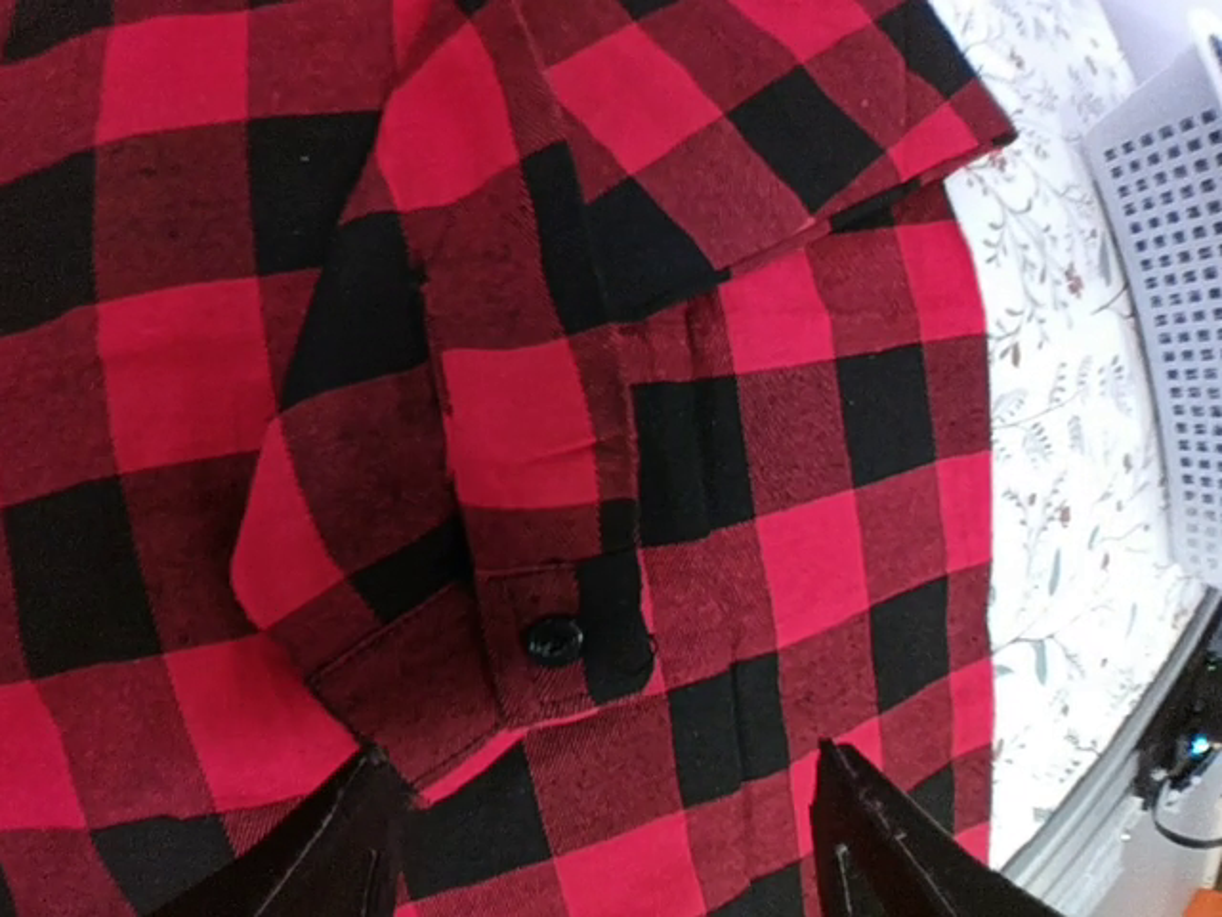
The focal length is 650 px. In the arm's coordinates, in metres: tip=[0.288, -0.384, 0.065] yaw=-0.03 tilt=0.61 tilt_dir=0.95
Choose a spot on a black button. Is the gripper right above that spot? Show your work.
Black button: at (554, 639)
Spot straight below the gripper: (538, 700)
Gap right in the image: about 0.003 m
Gap up in the image: about 0.015 m
Image right, in the arm's axes = (cos(yaw), sin(yaw)) = (cos(-0.03), sin(-0.03)) = (1.000, -0.030)
Image up, in the arm's axes = (-sin(yaw), cos(yaw)) = (0.030, 1.000)
Move = gap right * image right + gap up * image up = 0.003 * (1.000, -0.030) + 0.015 * (0.030, 1.000) = (0.003, 0.015) m
Target = tip + move = (0.288, -0.384) + (0.003, 0.015) = (0.291, -0.369) m
Distance to move = sqrt(0.003^2 + 0.015^2) = 0.015 m
Lined up (within 0.02 m)? 0.015 < 0.02, so yes
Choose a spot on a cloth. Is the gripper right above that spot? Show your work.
Cloth: at (468, 415)
Spot straight below the gripper: (538, 700)
Gap right in the image: about -0.015 m
Gap up in the image: about 0.060 m
Image right, in the arm's axes = (cos(yaw), sin(yaw)) = (cos(-0.03), sin(-0.03)) = (1.000, -0.030)
Image up, in the arm's axes = (-sin(yaw), cos(yaw)) = (0.030, 1.000)
Move = gap right * image right + gap up * image up = -0.015 * (1.000, -0.030) + 0.060 * (0.030, 1.000) = (-0.013, 0.060) m
Target = tip + move = (0.288, -0.384) + (-0.013, 0.060) = (0.275, -0.324) m
Distance to move = sqrt((-0.013)^2 + 0.060^2) = 0.061 m
Lined up (within 0.02 m)? 0.061 >= 0.02, so no
